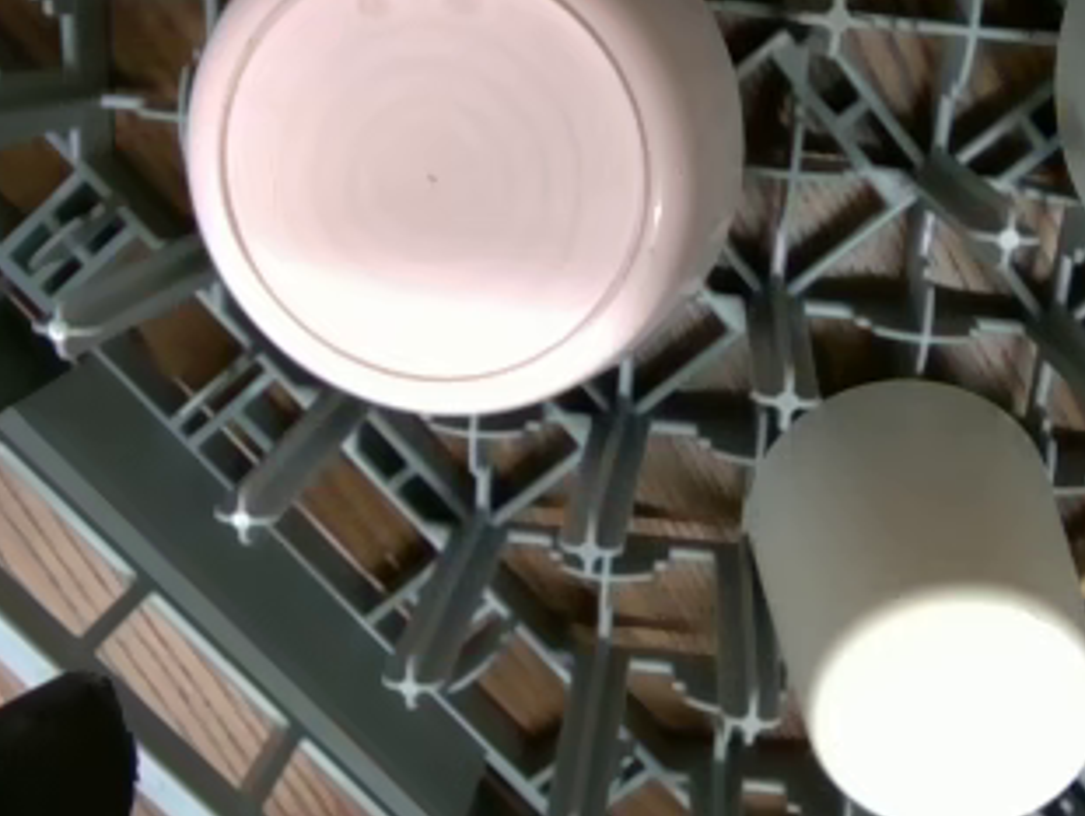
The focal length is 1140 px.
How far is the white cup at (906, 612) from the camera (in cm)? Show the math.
True size ≈ 6.0 cm
Opposite edges: (784, 648), (1073, 565)
Apparent size = √((1073 − 784)² + (648 − 565)²) = 301 px
Depth = focal length × true size ÷ apparent size = 1140 × 6.0 ÷ 301 = 22.7 cm
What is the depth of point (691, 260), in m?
0.23
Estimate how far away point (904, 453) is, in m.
0.25
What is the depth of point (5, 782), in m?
0.08
